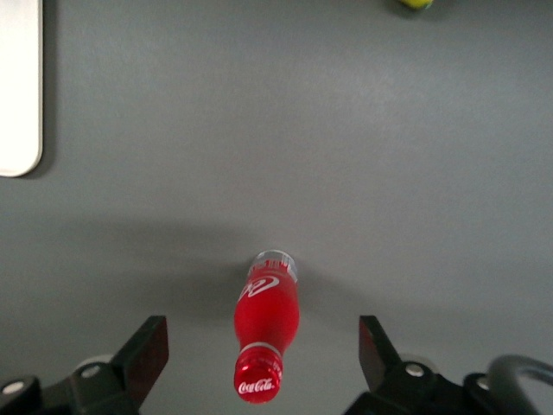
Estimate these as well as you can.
Are the gripper fingertips closer than 190 mm to the small slim red coke bottle at x=268, y=309? Format: JSON
=> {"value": true}
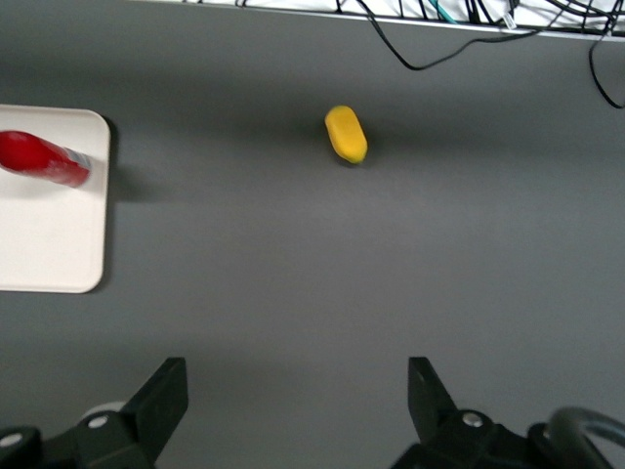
Are the gripper fingertips closer than 200 mm to the small slim red coke bottle at x=29, y=155? Format: JSON
=> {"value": false}
